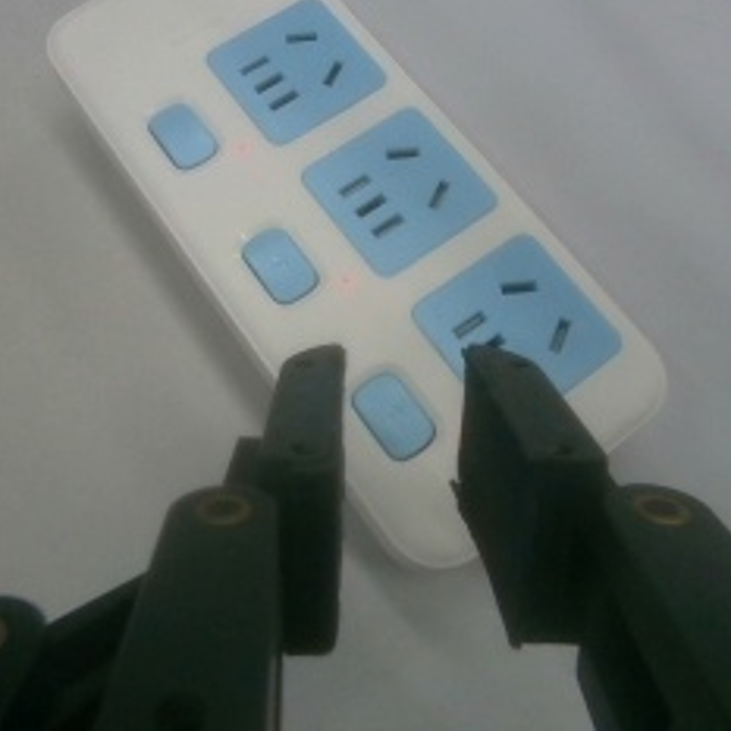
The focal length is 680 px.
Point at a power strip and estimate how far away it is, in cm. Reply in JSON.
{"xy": [352, 230], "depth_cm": 15.5}
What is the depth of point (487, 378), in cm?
9.0
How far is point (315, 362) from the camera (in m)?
0.103
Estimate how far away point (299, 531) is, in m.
0.076
